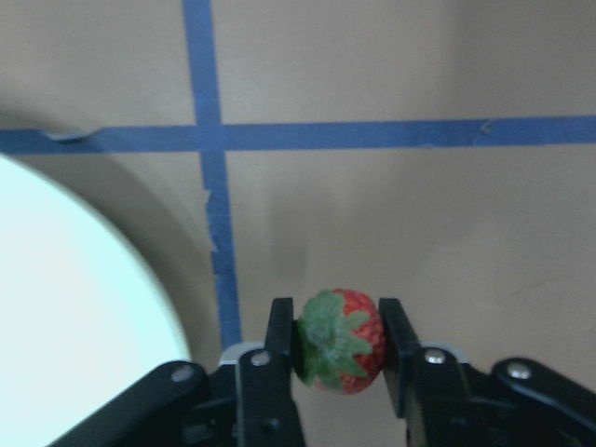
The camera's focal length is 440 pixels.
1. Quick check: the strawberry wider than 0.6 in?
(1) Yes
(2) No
1
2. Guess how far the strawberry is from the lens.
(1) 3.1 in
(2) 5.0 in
2
